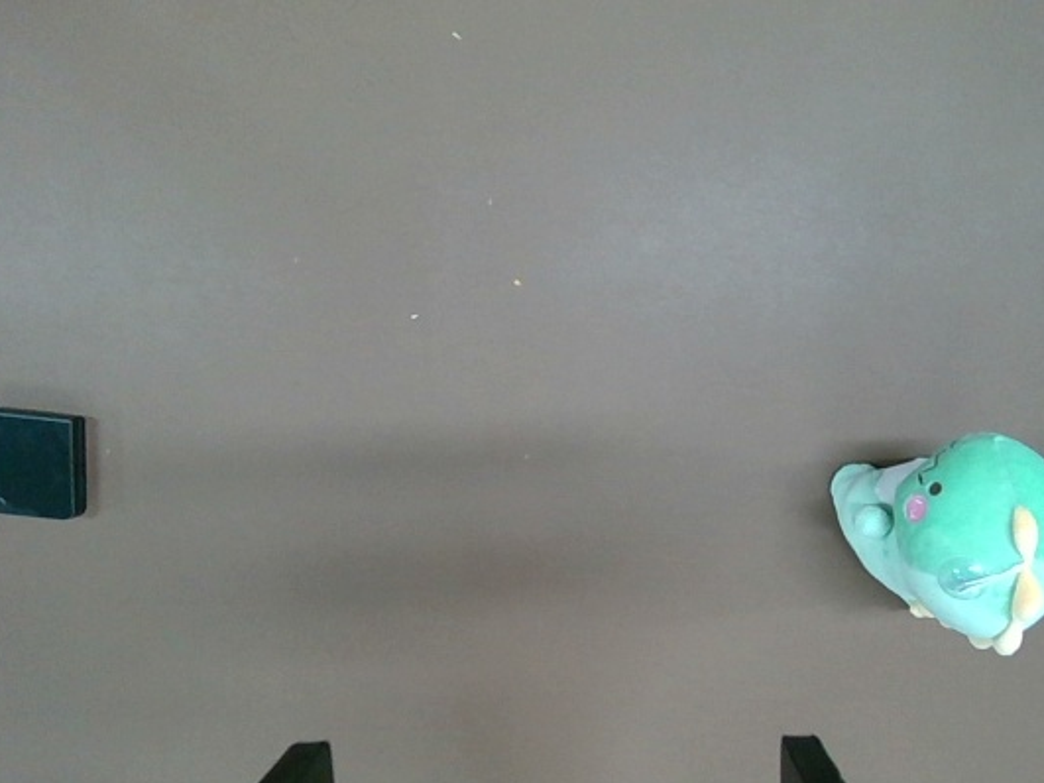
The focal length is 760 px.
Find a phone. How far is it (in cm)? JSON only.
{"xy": [36, 463], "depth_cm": 59.1}
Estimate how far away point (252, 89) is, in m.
0.55
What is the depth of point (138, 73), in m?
0.55
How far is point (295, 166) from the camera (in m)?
0.56
